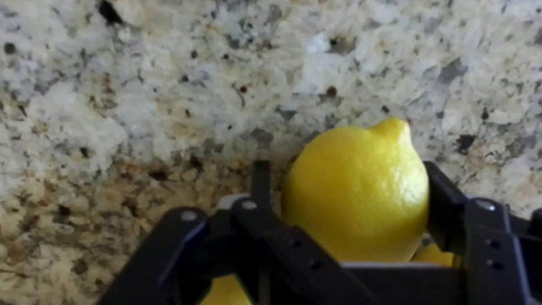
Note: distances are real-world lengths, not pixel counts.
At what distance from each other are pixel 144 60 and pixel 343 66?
3.31 inches

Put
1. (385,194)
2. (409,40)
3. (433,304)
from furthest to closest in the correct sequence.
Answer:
(409,40) > (385,194) > (433,304)

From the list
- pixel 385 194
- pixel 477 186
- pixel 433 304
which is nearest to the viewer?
pixel 433 304

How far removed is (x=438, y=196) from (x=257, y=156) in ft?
0.257

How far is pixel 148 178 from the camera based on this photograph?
17.2 cm

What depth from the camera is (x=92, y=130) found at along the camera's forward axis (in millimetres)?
162

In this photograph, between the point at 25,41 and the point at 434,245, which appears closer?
the point at 25,41

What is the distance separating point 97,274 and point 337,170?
5.19 inches

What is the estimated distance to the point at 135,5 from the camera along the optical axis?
0.148 metres

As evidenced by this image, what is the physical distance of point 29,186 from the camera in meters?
0.168

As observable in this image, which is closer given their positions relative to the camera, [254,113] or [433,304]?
[433,304]

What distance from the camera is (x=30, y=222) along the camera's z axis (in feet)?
0.570

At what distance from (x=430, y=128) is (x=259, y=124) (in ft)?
0.267

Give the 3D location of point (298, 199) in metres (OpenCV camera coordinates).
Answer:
(0.010, 0.018, 0.143)

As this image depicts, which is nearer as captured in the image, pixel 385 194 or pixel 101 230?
pixel 385 194

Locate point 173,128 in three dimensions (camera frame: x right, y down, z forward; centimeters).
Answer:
(-4.3, -1.1, 16.6)

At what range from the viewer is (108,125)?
0.162 metres

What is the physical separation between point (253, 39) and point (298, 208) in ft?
0.236

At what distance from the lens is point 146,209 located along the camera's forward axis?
177 millimetres

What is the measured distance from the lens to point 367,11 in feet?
0.514

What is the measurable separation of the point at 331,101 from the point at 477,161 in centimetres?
8.3

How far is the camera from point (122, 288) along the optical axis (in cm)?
8.6

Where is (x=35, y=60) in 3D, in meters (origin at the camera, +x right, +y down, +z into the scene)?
(-0.094, -0.037, 0.151)
